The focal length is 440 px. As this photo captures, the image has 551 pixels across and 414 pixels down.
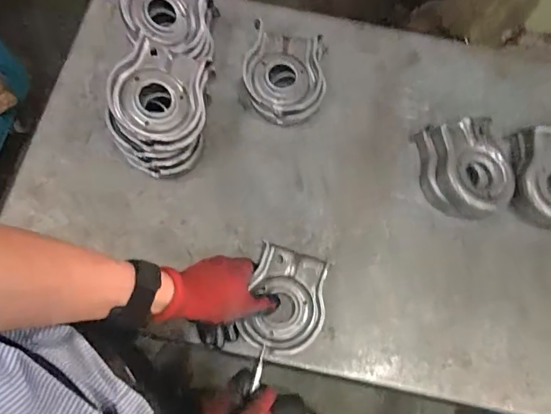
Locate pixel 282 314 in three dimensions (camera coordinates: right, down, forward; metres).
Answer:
(0.008, 0.128, 0.514)

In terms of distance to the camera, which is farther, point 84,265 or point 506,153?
point 506,153

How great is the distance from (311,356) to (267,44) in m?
0.419

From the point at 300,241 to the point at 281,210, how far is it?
1.89 inches

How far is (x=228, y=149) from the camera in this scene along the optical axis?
0.592 metres

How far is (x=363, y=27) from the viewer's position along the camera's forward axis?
66.8cm

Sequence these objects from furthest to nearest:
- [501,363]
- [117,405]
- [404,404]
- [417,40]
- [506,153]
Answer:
[404,404] → [417,40] → [506,153] → [501,363] → [117,405]

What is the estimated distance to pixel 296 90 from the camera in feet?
2.015

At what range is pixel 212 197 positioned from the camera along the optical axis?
575 millimetres

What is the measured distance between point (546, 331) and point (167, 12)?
637mm

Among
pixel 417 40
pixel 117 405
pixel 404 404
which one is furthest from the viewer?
pixel 404 404

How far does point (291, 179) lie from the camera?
0.583 meters

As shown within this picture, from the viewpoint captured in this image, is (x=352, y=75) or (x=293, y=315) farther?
(x=352, y=75)

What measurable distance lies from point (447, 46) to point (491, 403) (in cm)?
48.9

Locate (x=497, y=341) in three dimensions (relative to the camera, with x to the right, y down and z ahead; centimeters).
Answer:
(26.8, 16.2, 50.9)

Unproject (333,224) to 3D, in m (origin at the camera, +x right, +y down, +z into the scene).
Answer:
(0.077, 0.024, 0.572)

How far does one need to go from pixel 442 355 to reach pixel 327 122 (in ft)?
1.109

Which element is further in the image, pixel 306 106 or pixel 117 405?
pixel 306 106

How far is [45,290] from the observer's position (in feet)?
1.044

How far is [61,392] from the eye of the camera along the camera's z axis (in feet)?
0.956

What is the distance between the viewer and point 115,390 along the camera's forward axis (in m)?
0.346

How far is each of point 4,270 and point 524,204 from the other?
0.561 meters

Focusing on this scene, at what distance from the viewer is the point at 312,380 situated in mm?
1241
